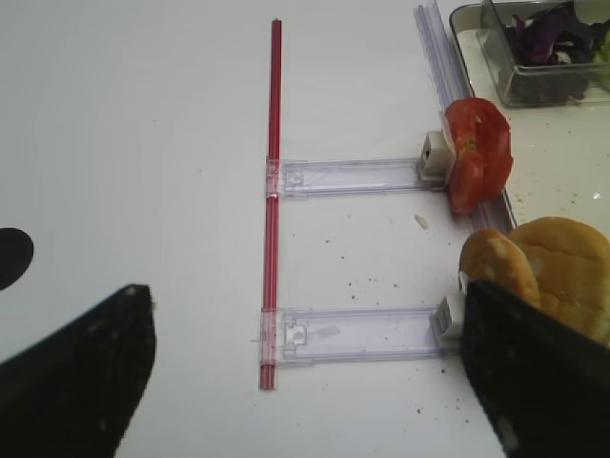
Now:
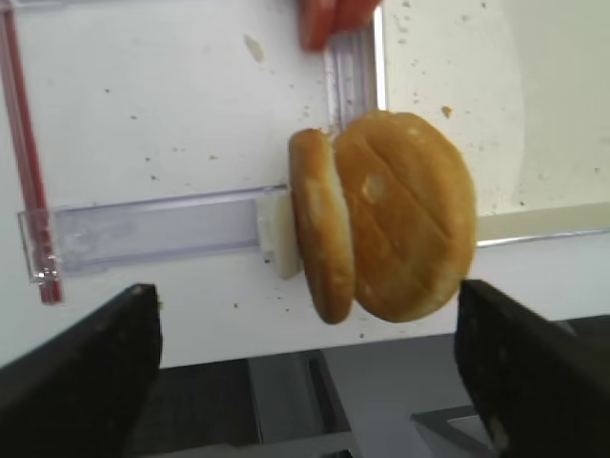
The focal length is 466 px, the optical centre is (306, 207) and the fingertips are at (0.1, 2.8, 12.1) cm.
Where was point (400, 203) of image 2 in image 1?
[557, 264]
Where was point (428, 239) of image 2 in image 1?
[586, 272]
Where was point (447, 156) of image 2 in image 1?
[583, 222]
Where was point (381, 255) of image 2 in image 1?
[552, 310]
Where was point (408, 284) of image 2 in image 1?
[581, 317]
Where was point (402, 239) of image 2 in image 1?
[566, 287]
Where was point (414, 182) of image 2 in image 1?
[563, 244]
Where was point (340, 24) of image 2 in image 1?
[485, 191]
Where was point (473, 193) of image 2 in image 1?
out of view
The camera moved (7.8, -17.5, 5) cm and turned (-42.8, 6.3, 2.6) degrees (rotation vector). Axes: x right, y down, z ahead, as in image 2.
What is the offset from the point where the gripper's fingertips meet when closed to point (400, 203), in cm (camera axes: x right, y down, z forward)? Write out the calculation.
Match in image 1: (557, 264)
Lens distortion: small
With the camera's turn undone = (557, 264) rotated by (42.8, -6.3, -2.6) degrees = (534, -135)
Parallax in y = -135 - 203 = -338 px
Pixels from centre = -135 - 207 = -342 px
Depth = (focal length × move down - pixels from centre × move ahead) / parallax = (466 × (-17.5) - (-342) × 5) / (-338) = (-8155 - (-1710)) / (-338) = -6445 / (-338) = 19.1 cm
Right of the camera = (x - centre x) × depth / focal length = (400 - 306) × 19.1 / 466 = 3.9 cm
Down from the camera = (y - centre y) × depth / focal length = (203 - 207) × 19.1 / 466 = -0.2 cm
Offset = (right, down, depth) - fingertips = (3.9, -0.2, 19.1) - (0.1, 2.8, 12.1) = (3.8, -3.0, 7.0) cm
Between the fingers? no
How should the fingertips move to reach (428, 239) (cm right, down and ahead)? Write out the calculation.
Match in image 1: (586, 272)
Lens distortion: small
With the camera's turn undone = (586, 272) rotated by (42.8, -6.3, -2.6) degrees = (563, -125)
Parallax in y = -125 - 239 = -364 px
Pixels from centre = -125 - 207 = -332 px
Depth = (focal length × move down - pixels from centre × move ahead) / parallax = (466 × (-17.5) - (-332) × 5) / (-364) = (-8155 - (-1660)) / (-364) = -6495 / (-364) = 17.8 cm
Right of the camera = (x - centre x) × depth / focal length = (428 - 306) × 17.8 / 466 = 4.7 cm
Down from the camera = (y - centre y) × depth / focal length = (239 - 207) × 17.8 / 466 = 1.2 cm
Offset = (right, down, depth) - fingertips = (4.7, 1.2, 17.8) - (0.1, 2.8, 12.1) = (4.6, -1.6, 5.7) cm
Between the fingers? no
